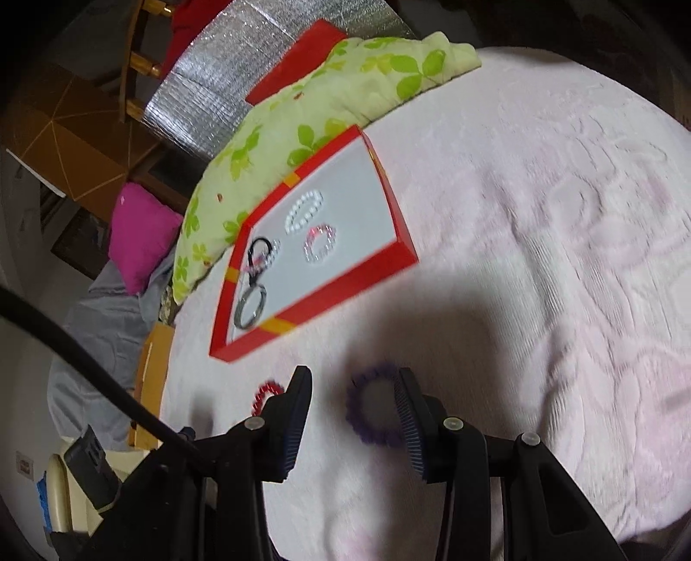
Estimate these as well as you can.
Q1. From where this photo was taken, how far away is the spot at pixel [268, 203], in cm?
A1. 41.8 centimeters or so.

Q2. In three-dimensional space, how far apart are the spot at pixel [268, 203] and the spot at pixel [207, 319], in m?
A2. Roughly 0.241 meters.

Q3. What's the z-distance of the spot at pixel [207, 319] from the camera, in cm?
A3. Roughly 44.5 centimeters from the viewpoint.

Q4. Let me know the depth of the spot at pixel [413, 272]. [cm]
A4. The camera is 18.8 centimeters from the spot at pixel [413, 272].

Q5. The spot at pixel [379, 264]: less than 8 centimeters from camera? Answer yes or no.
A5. no

